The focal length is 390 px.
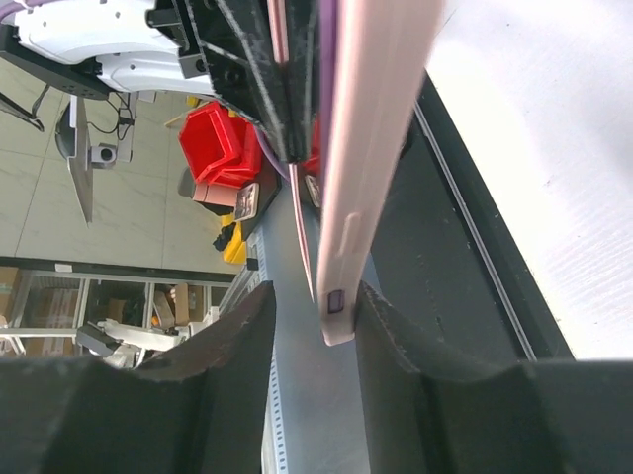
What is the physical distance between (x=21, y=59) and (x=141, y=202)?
2.601 metres

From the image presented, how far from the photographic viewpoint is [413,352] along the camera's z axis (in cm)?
7.9

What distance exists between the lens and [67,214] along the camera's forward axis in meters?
2.527

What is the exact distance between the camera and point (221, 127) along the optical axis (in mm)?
778

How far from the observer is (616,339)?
9.05 inches

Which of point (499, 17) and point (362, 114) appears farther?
point (499, 17)

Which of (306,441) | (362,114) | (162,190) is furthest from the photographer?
(162,190)

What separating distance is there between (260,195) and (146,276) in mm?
2124

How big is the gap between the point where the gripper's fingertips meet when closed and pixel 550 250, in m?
0.208

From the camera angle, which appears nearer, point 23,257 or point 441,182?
point 441,182

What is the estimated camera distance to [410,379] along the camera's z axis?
60 millimetres

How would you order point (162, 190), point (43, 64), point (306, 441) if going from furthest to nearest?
1. point (162, 190)
2. point (306, 441)
3. point (43, 64)

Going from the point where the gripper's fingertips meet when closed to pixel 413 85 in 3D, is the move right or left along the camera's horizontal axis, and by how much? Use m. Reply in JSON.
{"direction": "right", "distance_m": 0.016}

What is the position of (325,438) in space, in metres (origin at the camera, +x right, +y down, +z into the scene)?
(0.011, 0.259, 0.503)

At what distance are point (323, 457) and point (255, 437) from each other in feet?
1.523

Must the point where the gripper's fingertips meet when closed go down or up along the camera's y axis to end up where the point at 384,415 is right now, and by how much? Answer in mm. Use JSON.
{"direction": "down", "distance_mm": 20}

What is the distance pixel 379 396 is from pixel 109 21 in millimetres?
363

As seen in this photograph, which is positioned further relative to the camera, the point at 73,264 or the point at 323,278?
the point at 73,264

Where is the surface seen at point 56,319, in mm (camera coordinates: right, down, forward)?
(-1650, 491, 2418)

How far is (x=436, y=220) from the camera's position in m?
0.373

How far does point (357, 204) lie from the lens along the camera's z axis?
81 millimetres

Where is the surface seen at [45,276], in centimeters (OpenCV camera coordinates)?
(-175.0, 21.9, 245.3)

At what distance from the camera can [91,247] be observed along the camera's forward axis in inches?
98.26

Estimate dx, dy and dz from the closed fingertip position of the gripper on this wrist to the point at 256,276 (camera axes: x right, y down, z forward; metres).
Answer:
(-0.130, 0.056, 0.686)

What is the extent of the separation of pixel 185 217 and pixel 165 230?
179 mm

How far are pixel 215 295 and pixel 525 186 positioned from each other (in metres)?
2.655

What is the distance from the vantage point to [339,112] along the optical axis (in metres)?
0.063
